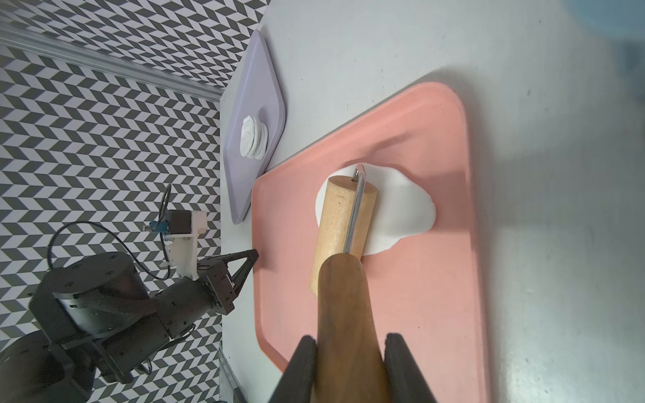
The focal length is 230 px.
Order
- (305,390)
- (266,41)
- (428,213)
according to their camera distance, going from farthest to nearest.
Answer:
(266,41), (428,213), (305,390)

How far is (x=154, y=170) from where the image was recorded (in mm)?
672

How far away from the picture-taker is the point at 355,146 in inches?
8.70

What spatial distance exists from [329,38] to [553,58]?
0.700 ft

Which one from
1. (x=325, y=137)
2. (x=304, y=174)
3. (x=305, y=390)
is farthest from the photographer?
(x=304, y=174)

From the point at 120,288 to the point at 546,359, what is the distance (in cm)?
35.6

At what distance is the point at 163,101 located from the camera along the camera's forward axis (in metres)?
0.679

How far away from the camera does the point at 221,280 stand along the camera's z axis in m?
0.342

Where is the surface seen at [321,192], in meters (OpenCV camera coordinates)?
(0.001, -0.008, 0.240)

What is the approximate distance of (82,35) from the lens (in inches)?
21.77

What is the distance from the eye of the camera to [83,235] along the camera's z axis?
600 mm

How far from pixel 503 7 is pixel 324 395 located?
194mm

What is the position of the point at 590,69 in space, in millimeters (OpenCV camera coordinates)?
(121, -56, 99)

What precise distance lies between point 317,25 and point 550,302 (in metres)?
0.324

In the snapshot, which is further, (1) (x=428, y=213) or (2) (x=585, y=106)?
(1) (x=428, y=213)

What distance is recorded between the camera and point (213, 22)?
1.636 ft

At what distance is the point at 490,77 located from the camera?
13.1 cm

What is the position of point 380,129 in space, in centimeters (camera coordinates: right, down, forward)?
(5.0, -5.6, 19.4)

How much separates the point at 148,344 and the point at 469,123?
0.385 meters

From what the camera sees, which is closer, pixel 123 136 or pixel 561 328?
pixel 561 328

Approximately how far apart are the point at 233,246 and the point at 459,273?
539mm

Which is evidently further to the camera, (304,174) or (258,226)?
(258,226)

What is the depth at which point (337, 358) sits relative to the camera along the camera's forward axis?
0.070 meters
